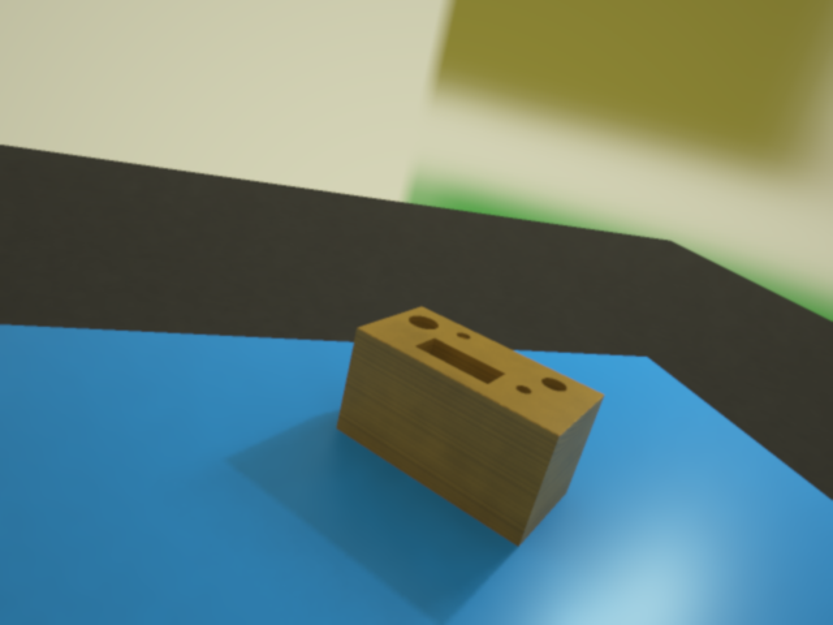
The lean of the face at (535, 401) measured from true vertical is 89°.
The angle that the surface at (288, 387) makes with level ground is 0°.
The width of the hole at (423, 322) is 2 cm.
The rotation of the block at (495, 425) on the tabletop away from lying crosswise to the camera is 36°.
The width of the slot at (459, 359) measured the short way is 2 cm.
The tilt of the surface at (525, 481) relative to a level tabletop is 90°.
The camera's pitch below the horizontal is 22°.
